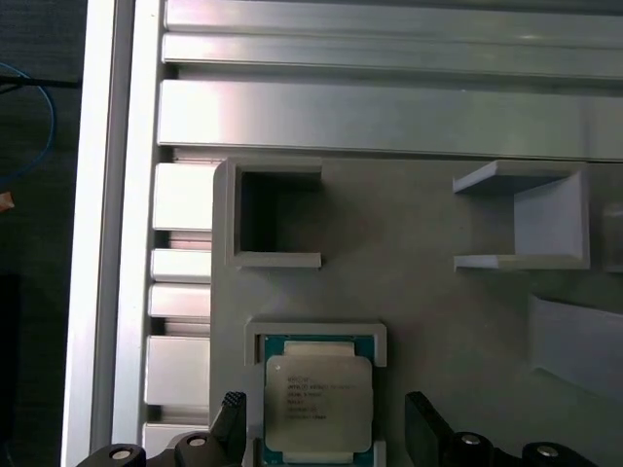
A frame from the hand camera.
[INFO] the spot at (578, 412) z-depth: 0.170 m
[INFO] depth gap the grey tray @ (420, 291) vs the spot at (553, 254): 0.025 m
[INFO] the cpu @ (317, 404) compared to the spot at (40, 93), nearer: the cpu @ (317, 404)
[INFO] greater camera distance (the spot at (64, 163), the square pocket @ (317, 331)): the spot at (64, 163)
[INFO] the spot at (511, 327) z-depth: 0.171 m
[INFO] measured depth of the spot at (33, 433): 1.011 m
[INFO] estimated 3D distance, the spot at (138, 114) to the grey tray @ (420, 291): 0.152 m
